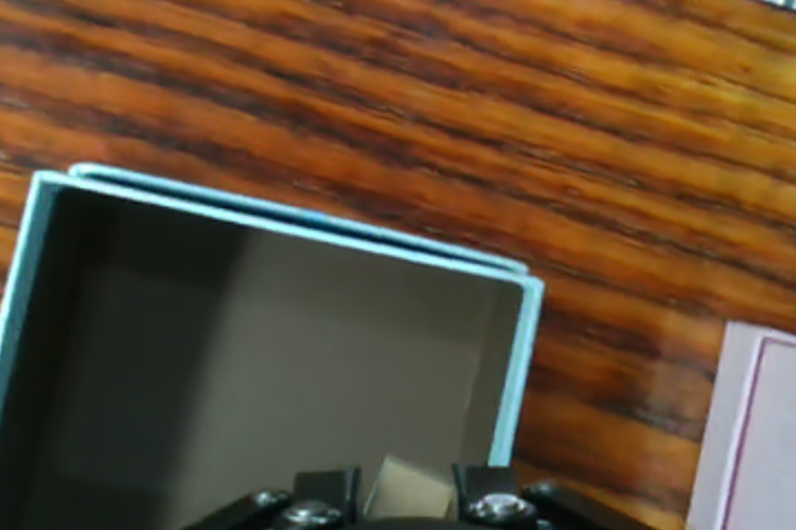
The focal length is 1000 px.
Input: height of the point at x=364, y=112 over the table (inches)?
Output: 0.0 inches
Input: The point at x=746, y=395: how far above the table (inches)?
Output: 1.2 inches
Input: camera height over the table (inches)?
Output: 14.2 inches
